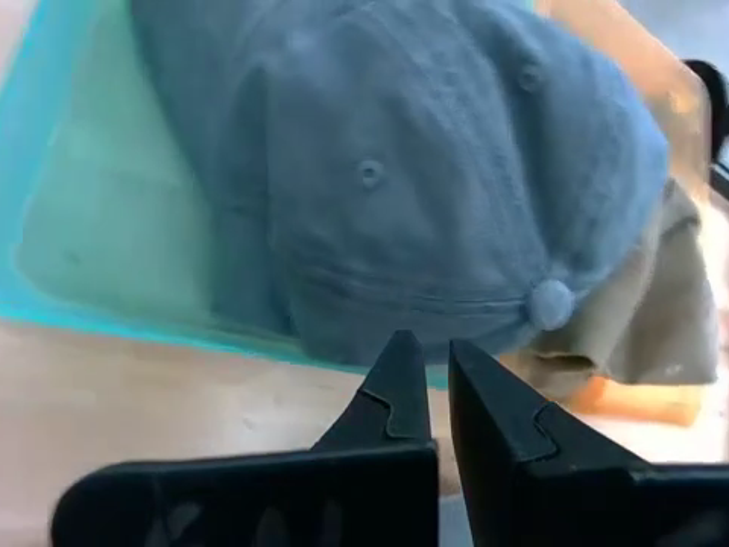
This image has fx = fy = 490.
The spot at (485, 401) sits 7.3 centimetres from the camera.
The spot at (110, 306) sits 20.2 centimetres from the camera.
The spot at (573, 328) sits 20.8 centimetres from the camera.
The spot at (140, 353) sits 20.6 centimetres from the camera.
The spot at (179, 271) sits 21.6 centimetres from the camera.
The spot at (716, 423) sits 45.0 centimetres from the camera.
